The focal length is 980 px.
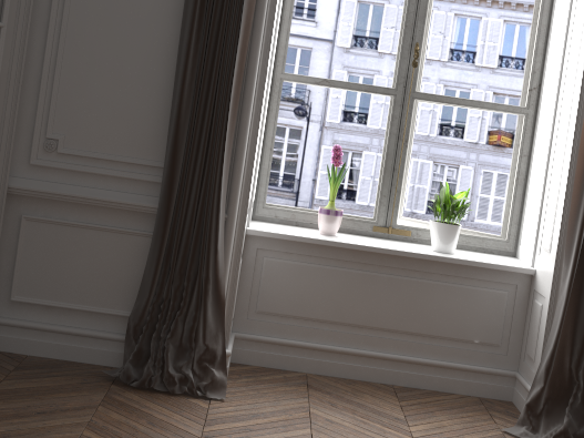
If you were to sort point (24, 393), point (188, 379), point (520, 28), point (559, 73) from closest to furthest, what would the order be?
point (24, 393) < point (188, 379) < point (559, 73) < point (520, 28)

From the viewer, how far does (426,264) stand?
504 cm

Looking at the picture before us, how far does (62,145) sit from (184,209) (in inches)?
25.9

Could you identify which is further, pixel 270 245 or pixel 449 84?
pixel 449 84

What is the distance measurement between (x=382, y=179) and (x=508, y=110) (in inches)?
30.4

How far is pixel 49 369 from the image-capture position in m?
4.51

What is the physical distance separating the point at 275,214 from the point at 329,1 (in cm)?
325

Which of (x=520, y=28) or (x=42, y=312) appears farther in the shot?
(x=520, y=28)

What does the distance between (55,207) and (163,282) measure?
0.63 metres

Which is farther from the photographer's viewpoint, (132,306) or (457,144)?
(457,144)

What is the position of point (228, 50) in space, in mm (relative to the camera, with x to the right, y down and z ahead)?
(-291, -775, 4459)

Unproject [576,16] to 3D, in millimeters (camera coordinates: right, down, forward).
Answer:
(1413, -1004, 4781)

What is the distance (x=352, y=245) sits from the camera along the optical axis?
4.97m

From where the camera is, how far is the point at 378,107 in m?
8.13

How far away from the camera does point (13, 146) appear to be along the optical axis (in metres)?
4.61

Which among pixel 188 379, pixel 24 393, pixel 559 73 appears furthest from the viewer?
pixel 559 73

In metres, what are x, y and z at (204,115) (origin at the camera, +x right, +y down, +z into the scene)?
(-0.41, -0.48, 4.52)

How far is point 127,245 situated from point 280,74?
4.20ft

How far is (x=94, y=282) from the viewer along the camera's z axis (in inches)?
184

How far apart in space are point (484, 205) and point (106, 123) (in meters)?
4.34

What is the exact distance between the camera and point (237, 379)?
4.79 meters

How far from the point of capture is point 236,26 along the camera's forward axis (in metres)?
4.46

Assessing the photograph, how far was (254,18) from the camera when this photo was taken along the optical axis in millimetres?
4510
